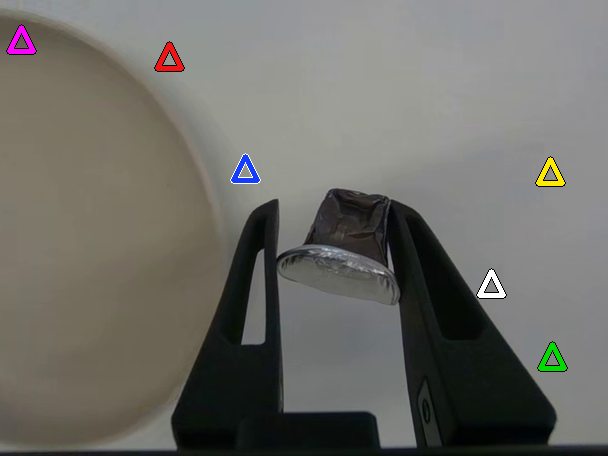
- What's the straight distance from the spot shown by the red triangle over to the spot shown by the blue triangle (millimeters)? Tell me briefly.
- 66 mm or so.
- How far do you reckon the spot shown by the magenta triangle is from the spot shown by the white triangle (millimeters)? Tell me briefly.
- About 246 mm.
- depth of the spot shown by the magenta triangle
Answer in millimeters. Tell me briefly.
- Estimated at 186 mm.
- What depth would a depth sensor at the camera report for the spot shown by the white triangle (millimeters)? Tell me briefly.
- 195 mm or so.
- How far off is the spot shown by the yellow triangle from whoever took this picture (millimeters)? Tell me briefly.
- Maybe 185 mm.
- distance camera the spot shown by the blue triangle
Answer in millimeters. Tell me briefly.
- Its depth is about 203 mm.
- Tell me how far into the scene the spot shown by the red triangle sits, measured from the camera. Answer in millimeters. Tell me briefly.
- Roughly 200 mm.
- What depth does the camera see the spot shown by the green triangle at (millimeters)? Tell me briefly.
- 196 mm.
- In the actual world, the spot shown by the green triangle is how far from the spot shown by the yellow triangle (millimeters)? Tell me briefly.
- Approximately 90 mm.
